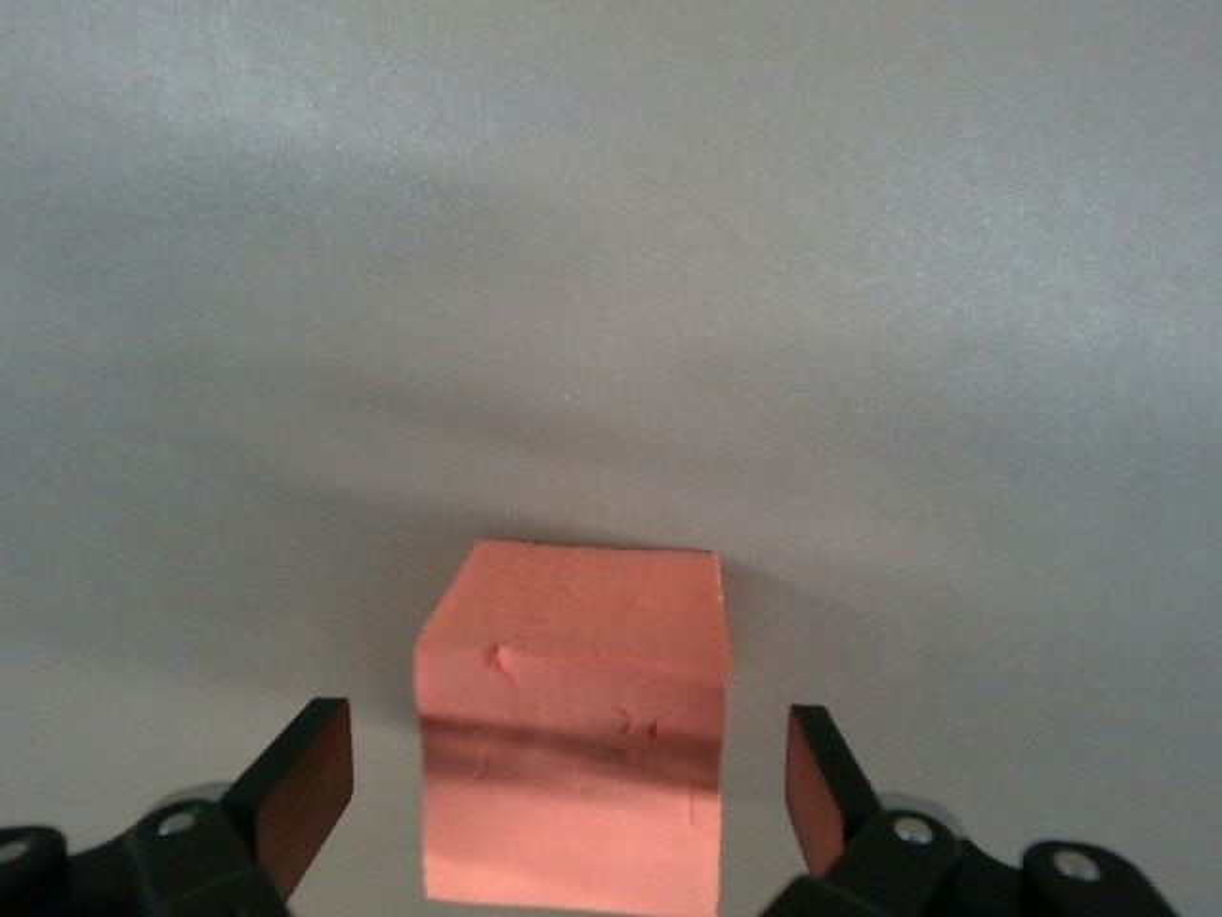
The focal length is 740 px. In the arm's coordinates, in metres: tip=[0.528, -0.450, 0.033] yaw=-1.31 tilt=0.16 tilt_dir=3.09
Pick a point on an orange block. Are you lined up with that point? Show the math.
Orange block: at (573, 738)
Where the gripper would land: (570, 746)
Error right in the image: about 0.005 m
Error up in the image: about 0.017 m
Image right, in the arm's axes = (cos(yaw), sin(yaw)) = (cos(-1.31), sin(-1.31)) = (0.258, -0.966)
Image up, in the arm's axes = (-sin(yaw), cos(yaw)) = (0.966, 0.258)
Move = error right * image right + error up * image up = 0.005 * (0.258, -0.966) + 0.017 * (0.966, 0.258) = (0.018, 0.000) m
New position = tip + move = (0.528, -0.450) + (0.018, 0.000) = (0.546, -0.450) m
Distance to move = sqrt(0.018^2 + 0.000^2) = 0.018 m
Lined up (within 0.02 m)? 0.018 < 0.02, so yes
